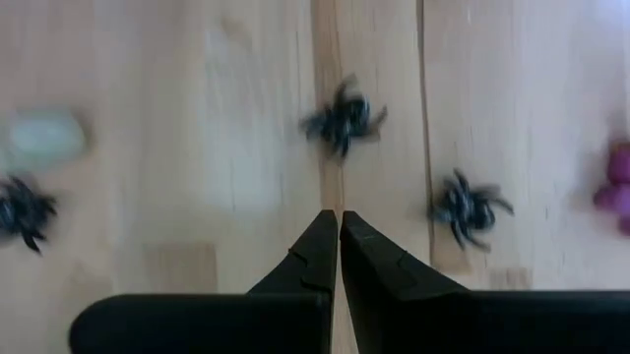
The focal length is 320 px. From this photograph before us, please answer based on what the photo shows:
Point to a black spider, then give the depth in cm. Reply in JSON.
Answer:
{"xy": [339, 120], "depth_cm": 12.9}

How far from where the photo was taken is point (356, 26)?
12.9 centimetres

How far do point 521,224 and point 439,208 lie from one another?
36 millimetres

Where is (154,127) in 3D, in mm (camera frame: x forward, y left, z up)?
(127, 63, 19)

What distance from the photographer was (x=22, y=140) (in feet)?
0.353

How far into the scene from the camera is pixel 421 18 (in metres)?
0.130

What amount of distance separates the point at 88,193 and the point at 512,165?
172mm

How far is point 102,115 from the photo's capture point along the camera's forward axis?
0.414 ft

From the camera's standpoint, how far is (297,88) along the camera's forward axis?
0.129 meters

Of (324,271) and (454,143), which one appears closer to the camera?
(324,271)

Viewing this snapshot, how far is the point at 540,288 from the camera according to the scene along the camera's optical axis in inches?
5.19

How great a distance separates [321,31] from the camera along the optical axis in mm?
129

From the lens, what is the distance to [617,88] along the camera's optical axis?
0.435 feet

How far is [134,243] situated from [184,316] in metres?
0.110

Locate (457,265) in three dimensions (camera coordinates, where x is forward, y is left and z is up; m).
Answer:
(0.131, -0.060, -0.037)

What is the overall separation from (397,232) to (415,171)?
0.026 meters
